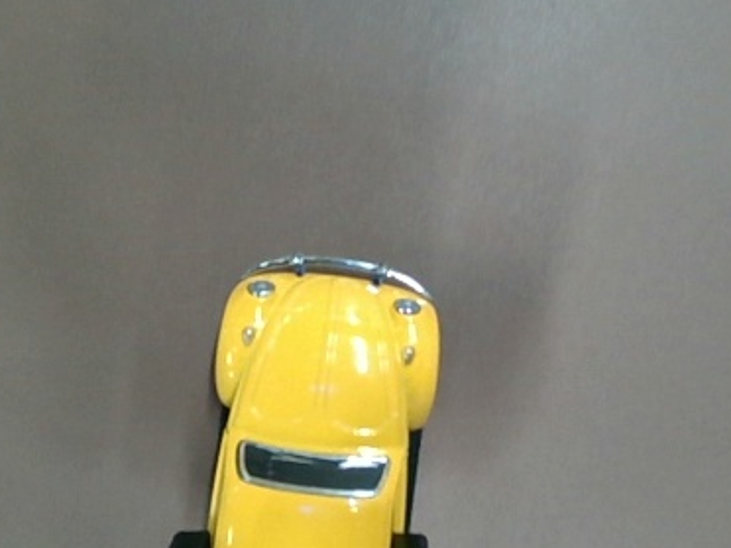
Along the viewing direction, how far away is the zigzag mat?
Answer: I'd need a view that shows the zigzag mat, and this one doesn't.
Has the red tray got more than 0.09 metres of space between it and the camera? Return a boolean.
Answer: I don't see any red tray in this image.
What's the depth of point (561, 226) in this frame?
Answer: 0.170 metres
Is point (281, 362) nearer than 0.2 metres to the camera or not? Return a boolean.
Answer: True
How far is the yellow beetle car from me, looking through this camera?
Answer: 0.141 metres
